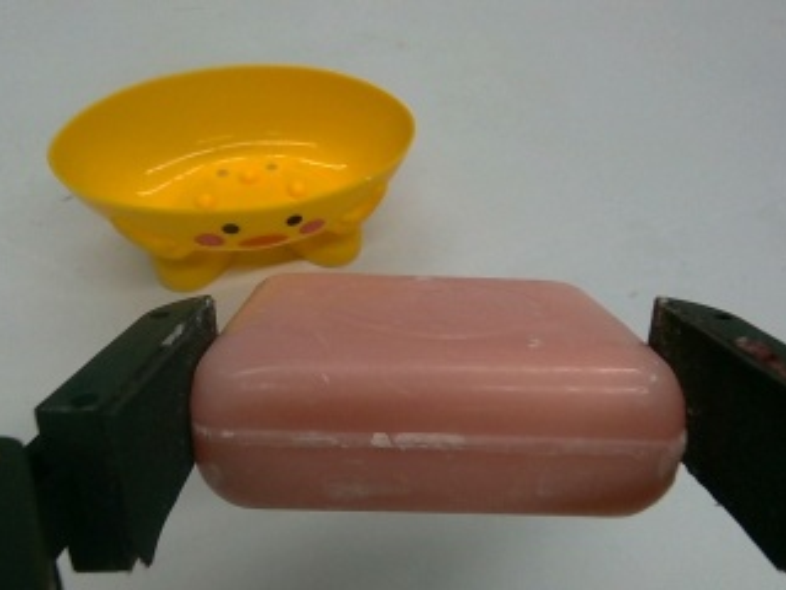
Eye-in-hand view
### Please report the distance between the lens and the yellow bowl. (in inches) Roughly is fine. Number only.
9

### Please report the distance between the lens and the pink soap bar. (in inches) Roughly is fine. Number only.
3

